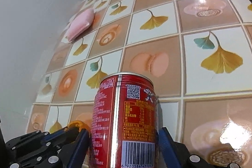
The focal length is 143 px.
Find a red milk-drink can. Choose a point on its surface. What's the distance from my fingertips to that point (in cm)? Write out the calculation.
Where the fingertips would meet: pixel (126, 136), depth ≈ 12.9 cm
Red milk-drink can: pixel (125, 125), depth ≈ 10.5 cm
Forward = object depth - fingertip depth = 10.5 - 12.9 = -2.4 cm
Right of the fingertips ≈ -0.1 cm
Down from the fingertips ≈ -1.6 cm
Distance = √(forward² + right² + down²) = √((-2.4)² + (-0.1)² + (-1.6)²) = 2.9 cm
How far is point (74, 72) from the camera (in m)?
0.293
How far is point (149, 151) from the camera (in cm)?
10.4
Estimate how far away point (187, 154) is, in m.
0.080
